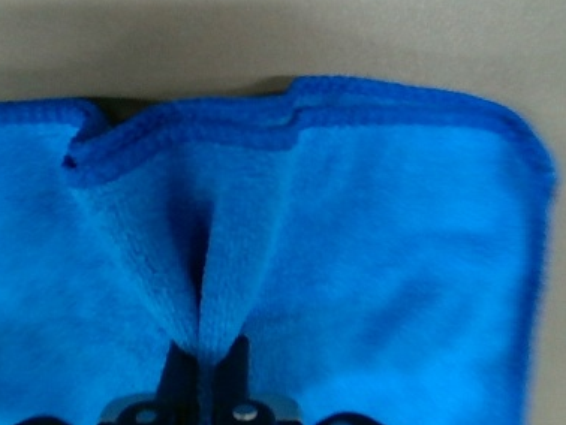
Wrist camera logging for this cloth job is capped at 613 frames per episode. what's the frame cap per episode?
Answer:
The cap is 613 frames per episode.
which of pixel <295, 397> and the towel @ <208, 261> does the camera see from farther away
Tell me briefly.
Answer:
Pixel <295, 397> is the more distant one.
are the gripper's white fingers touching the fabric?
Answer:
The fingers are black, not white.
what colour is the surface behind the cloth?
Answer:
Greyish beige
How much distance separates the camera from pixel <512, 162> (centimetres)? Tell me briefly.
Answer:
The camera is 16.2cm from pixel <512, 162>.
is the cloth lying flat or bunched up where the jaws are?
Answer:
It's bunched up into a fold between the jaws.
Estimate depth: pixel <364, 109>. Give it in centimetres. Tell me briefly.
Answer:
Estimated at 15.1cm.
